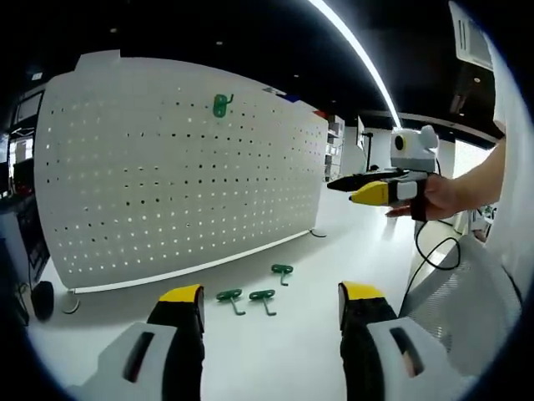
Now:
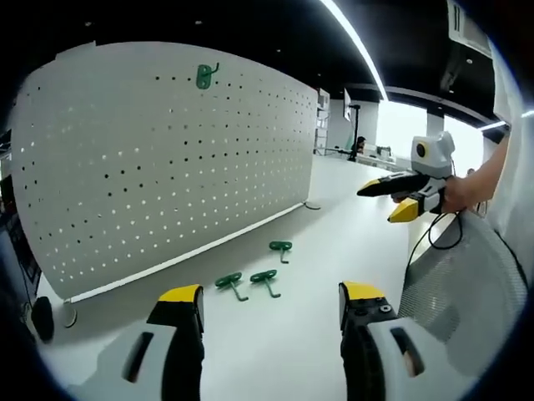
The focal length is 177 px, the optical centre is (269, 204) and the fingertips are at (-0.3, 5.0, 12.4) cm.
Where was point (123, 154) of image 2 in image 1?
[143, 169]
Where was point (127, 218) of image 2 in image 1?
[141, 227]
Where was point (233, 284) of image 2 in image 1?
[232, 299]
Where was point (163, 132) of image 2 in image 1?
[180, 154]
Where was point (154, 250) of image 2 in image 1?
[163, 260]
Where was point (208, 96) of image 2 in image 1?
[223, 124]
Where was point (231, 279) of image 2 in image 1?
[231, 295]
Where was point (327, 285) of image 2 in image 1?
[324, 307]
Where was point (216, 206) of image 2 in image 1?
[225, 227]
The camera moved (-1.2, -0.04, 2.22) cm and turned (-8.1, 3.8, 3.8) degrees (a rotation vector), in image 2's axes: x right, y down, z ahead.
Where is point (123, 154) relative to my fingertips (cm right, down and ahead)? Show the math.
Same point in image 1: (143, 169)
Lens distortion: too large to triangulate
Estimated depth ~ 17.0 cm
Right of the camera ~ -19.6 cm
Down from the camera ~ -6.6 cm
Offset = (right, down, depth) - fingertips = (-19.6, -6.6, 17.0) - (-0.3, 5.0, 12.4) = (-19.3, -11.6, 4.6) cm
Would closing now pinch that exact spot? no
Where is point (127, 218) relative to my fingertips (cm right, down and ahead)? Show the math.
Same point in image 1: (141, 227)
Lens distortion: too large to triangulate
Estimated depth ~ 19.6 cm
Right of the camera ~ -20.9 cm
Down from the camera ~ 2.1 cm
Offset = (right, down, depth) - fingertips = (-20.9, 2.1, 19.6) - (-0.3, 5.0, 12.4) = (-20.6, -2.9, 7.2) cm
Would closing now pinch that exact spot? no
